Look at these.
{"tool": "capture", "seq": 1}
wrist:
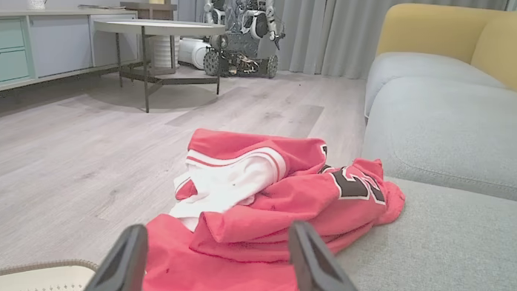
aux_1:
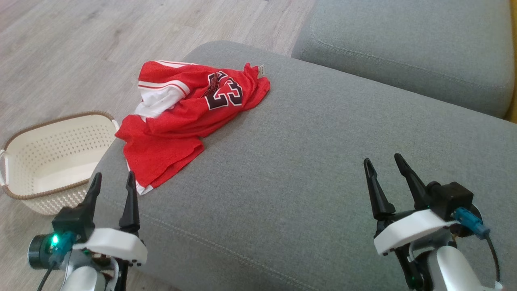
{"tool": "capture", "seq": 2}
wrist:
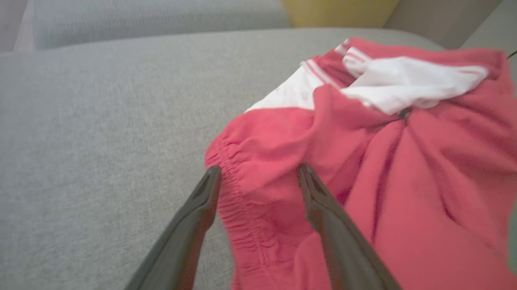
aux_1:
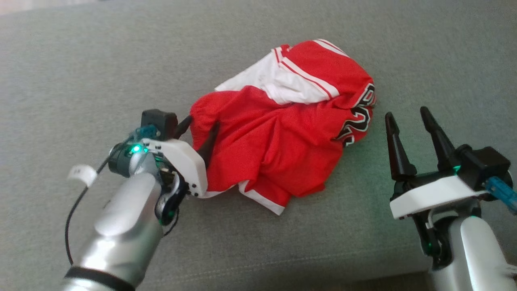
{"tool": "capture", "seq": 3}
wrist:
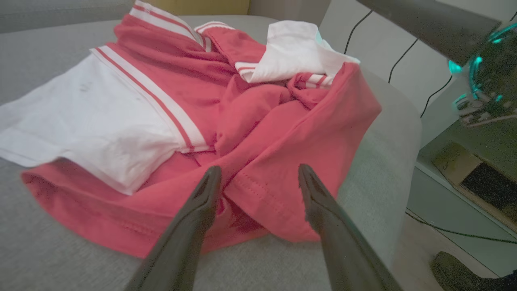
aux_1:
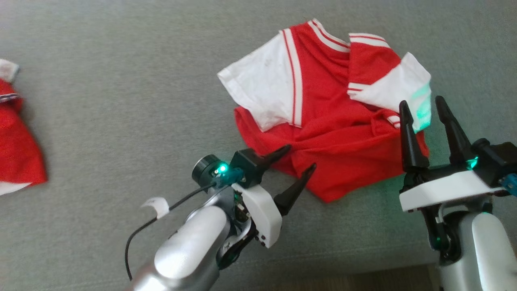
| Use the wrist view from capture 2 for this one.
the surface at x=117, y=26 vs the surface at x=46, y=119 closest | The surface at x=46, y=119. |
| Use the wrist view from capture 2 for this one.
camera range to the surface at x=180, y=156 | 0.5 ft. |
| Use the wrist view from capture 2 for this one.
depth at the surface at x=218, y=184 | 0.3 ft. |
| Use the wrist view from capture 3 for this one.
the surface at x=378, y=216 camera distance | 0.7 ft. |
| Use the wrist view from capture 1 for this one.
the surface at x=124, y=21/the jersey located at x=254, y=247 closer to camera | The jersey located at x=254, y=247. |
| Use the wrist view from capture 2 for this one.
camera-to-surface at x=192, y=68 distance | 0.7 ft. |
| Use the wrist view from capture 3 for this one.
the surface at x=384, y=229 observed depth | 0.7 ft. |
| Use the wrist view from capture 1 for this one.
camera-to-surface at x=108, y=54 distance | 8.4 ft. |
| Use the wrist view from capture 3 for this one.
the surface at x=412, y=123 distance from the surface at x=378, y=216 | 0.9 ft. |
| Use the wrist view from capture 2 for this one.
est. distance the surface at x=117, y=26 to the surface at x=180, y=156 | 1.2 ft. |
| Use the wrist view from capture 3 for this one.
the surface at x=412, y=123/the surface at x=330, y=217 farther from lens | The surface at x=412, y=123. |
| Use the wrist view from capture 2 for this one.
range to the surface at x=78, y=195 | 0.4 ft. |
